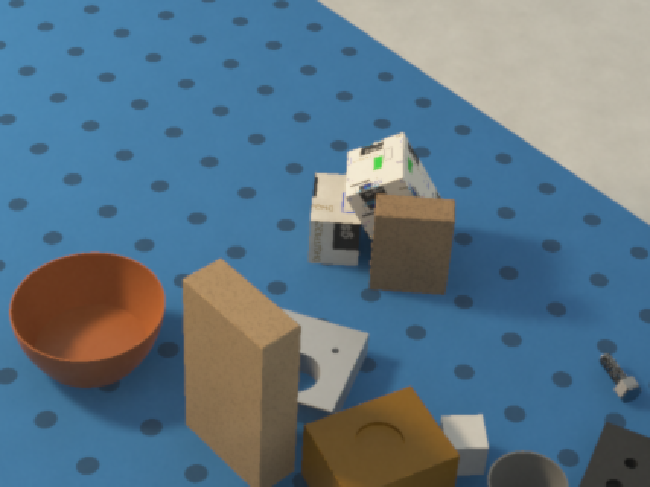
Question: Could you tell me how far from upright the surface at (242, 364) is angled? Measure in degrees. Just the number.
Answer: 0

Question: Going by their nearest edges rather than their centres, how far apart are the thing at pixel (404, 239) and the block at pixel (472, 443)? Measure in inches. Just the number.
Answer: 5.3

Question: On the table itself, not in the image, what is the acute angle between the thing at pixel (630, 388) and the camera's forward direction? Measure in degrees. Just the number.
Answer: 24

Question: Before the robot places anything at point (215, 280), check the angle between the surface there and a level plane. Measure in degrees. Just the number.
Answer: 0

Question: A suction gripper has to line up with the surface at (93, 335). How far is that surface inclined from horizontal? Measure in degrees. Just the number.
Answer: 0

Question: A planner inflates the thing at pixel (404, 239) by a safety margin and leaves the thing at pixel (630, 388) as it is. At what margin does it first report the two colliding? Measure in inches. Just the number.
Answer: 4.8

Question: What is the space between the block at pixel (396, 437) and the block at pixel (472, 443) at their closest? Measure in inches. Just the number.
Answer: 0.2

